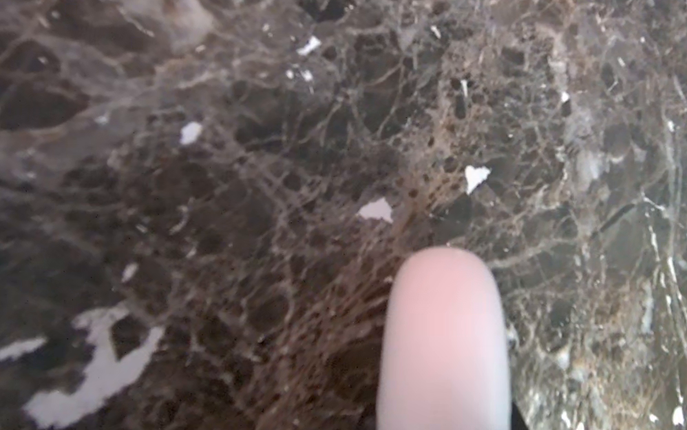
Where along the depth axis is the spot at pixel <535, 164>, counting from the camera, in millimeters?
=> 122 mm
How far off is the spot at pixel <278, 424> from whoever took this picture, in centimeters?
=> 10.5 cm
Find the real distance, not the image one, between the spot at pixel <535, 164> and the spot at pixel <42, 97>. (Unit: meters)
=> 0.108 m
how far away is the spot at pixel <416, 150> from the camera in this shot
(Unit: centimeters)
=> 11.0 cm
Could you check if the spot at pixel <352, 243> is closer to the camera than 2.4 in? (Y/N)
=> N
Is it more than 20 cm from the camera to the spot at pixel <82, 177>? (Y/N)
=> N
